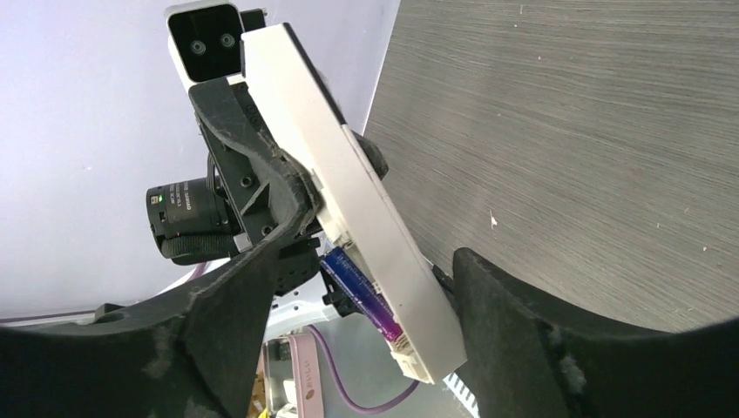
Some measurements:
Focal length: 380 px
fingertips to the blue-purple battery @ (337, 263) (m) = 0.011
